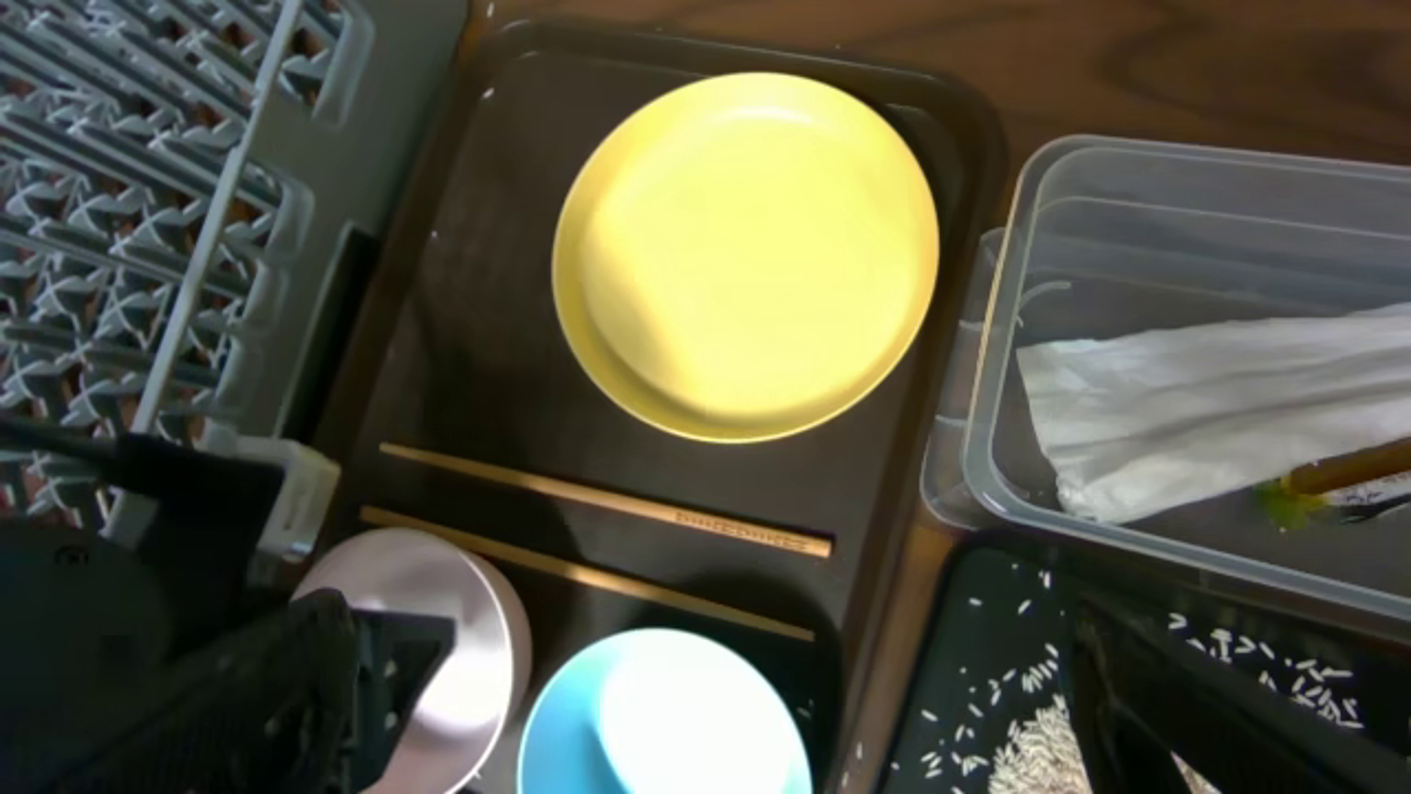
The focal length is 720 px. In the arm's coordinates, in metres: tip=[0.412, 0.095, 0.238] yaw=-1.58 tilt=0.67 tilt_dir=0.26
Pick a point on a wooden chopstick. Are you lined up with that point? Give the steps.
Wooden chopstick: pixel (693, 519)
Going straight down, the gripper lands at: (811, 580)
Error right in the image ≈ -0.055 m
Error up in the image ≈ 0.027 m
Image right, in the arm's axes = (cos(yaw), sin(yaw)) = (cos(-1.58), sin(-1.58)) = (-0.009, -1.000)
Image up, in the arm's axes = (-sin(yaw), cos(yaw)) = (1.000, -0.009)
Move = error right × image right + error up × image up = -0.055 × (-0.009, -1.000) + 0.027 × (1.000, -0.009) = (0.027, 0.055) m
Target = tip + move = (0.412, 0.095) + (0.027, 0.055) = (0.439, 0.150) m
Length of the move = √(0.027² + 0.055²) = 0.061 m
Lined up (within 0.02 m)? 0.061 ≥ 0.02, so no
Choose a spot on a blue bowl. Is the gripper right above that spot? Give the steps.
Blue bowl: pixel (658, 717)
Going straight down, the gripper lands at: (811, 580)
Error right in the image ≈ -0.069 m
Error up in the image ≈ -0.062 m
Image right, in the arm's axes = (cos(yaw), sin(yaw)) = (cos(-1.58), sin(-1.58)) = (-0.009, -1.000)
Image up, in the arm's axes = (-sin(yaw), cos(yaw)) = (1.000, -0.009)
Move = error right × image right + error up × image up = -0.069 × (-0.009, -1.000) + (-0.062) × (1.000, -0.009) = (-0.061, 0.070) m
Target = tip + move = (0.412, 0.095) + (-0.061, 0.070) = (0.351, 0.165) m
Length of the move = √((-0.061)² + 0.070²) = 0.093 m
Lined up (within 0.02 m)? 0.093 ≥ 0.02, so no
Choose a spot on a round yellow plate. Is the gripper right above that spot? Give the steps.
Round yellow plate: pixel (746, 243)
Going straight down, the gripper lands at: (811, 580)
Error right in the image ≈ -0.028 m
Error up in the image ≈ 0.164 m
Image right, in the arm's axes = (cos(yaw), sin(yaw)) = (cos(-1.58), sin(-1.58)) = (-0.009, -1.000)
Image up, in the arm's axes = (-sin(yaw), cos(yaw)) = (1.000, -0.009)
Move = error right × image right + error up × image up = -0.028 × (-0.009, -1.000) + 0.164 × (1.000, -0.009) = (0.164, 0.027) m
Target = tip + move = (0.412, 0.095) + (0.164, 0.027) = (0.576, 0.122) m
Length of the move = √(0.164² + 0.027²) = 0.166 m
Lined up (within 0.02 m)? 0.166 ≥ 0.02, so no
